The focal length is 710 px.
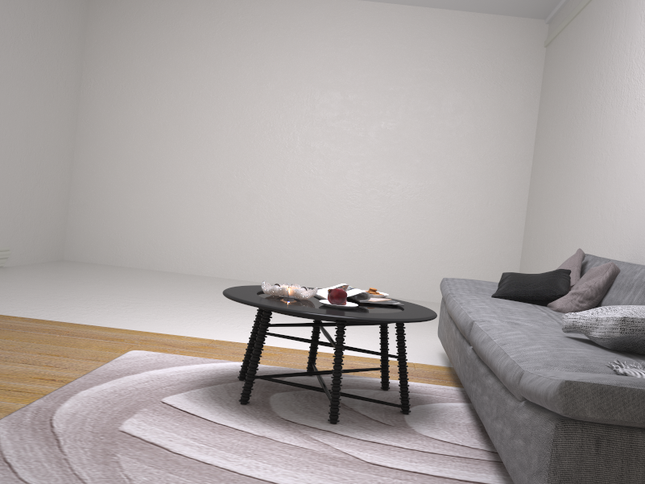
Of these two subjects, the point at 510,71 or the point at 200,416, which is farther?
the point at 510,71

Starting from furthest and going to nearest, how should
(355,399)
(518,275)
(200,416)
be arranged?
(518,275)
(355,399)
(200,416)

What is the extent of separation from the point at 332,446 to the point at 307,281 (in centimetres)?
548

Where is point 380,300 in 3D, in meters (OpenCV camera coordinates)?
(0.27, 0.27, 3.31)

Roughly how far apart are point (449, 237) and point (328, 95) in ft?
6.80

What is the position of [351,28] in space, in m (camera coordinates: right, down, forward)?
(0.32, -2.35, 7.84)

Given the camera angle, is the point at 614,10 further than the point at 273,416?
Yes

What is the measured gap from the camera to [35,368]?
10.5ft

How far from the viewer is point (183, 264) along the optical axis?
8.07m

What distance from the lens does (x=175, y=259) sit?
8.07m

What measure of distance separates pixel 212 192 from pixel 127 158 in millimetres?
1020

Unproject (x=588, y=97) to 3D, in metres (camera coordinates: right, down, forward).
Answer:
(2.20, -1.20, 5.81)

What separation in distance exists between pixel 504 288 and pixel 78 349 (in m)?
2.28

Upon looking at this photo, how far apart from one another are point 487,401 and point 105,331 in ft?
8.20

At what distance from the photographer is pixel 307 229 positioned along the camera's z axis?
795cm

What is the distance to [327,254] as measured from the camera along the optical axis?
7940 mm

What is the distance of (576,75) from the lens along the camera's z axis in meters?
6.28

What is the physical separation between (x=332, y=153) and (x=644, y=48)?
3883 mm

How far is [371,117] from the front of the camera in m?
7.86

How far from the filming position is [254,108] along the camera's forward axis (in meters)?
7.95

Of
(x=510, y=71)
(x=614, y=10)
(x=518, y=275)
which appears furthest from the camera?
(x=510, y=71)

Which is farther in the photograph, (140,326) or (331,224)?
(331,224)

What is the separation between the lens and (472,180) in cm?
779
